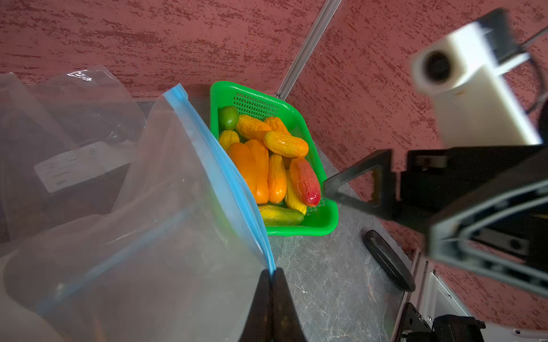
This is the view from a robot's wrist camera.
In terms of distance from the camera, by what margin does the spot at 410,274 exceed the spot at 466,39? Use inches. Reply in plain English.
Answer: How much farther the spot at 410,274 is than the spot at 466,39 from the camera: 15.2 inches.
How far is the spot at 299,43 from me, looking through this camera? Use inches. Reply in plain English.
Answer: Measured from the camera, the spot at 299,43 is 26.5 inches away.
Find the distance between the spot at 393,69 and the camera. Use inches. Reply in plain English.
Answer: The spot at 393,69 appears at a camera distance of 22.0 inches.
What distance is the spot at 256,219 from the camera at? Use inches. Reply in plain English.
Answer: The photo places the spot at 256,219 at a depth of 4.0 inches.
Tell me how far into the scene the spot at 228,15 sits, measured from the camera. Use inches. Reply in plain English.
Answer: The z-distance from the camera to the spot at 228,15 is 17.6 inches.
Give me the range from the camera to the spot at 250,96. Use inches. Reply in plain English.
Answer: Seen from the camera, the spot at 250,96 lies at a depth of 20.4 inches.
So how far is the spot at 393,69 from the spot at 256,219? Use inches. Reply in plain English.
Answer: The real-world distance between the spot at 393,69 and the spot at 256,219 is approximately 25.8 inches.
